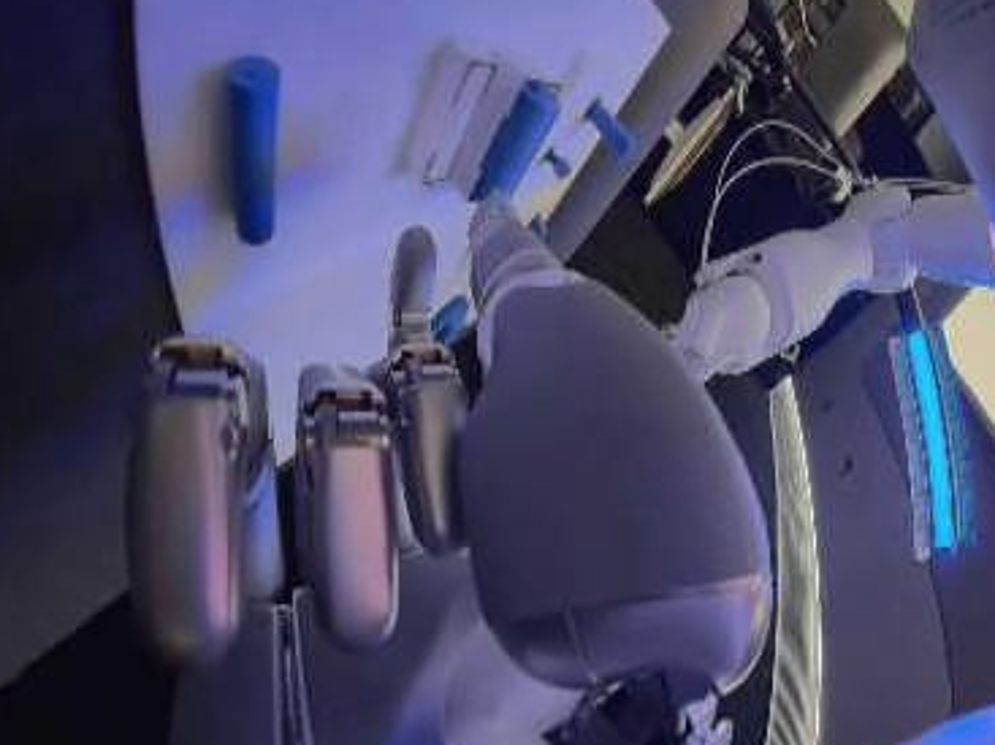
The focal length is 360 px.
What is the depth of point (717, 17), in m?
0.361
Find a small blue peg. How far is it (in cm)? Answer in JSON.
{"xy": [250, 147], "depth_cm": 8.4}
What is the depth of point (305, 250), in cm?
15.3
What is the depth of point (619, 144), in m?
0.251
